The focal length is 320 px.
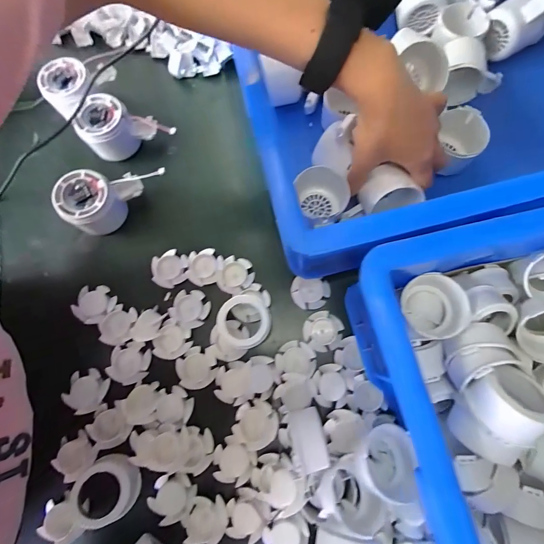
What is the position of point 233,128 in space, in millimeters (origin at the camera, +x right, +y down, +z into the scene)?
(-51, -192, 421)

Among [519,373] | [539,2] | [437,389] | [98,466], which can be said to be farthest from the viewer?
[539,2]

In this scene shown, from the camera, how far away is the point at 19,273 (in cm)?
37.4

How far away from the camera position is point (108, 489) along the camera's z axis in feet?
1.059

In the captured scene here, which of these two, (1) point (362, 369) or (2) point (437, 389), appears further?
(1) point (362, 369)

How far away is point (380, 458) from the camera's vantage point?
286mm

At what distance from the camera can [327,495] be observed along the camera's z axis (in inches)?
10.46

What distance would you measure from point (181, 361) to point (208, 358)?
28mm

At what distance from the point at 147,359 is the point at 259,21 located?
31.2 cm

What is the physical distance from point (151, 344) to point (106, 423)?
82mm

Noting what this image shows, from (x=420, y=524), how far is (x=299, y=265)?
0.795 ft

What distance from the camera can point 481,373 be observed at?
0.740ft

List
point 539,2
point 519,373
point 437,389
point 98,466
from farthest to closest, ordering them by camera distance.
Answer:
point 539,2 > point 98,466 > point 437,389 > point 519,373

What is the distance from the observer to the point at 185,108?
42.6cm

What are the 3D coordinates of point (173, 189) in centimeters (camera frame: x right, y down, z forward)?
(-12.7, -10.8, 41.4)

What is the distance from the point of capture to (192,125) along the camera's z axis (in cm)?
42.5

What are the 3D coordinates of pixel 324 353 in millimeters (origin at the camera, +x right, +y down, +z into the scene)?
(57, 86, 336)

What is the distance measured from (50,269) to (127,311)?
0.108m

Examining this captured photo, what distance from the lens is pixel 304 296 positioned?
1.141ft

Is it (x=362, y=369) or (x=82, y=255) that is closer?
(x=362, y=369)

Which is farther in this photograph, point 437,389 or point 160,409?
point 160,409

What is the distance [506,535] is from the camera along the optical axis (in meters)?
0.251

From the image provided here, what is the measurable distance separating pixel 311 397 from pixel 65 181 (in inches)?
13.27
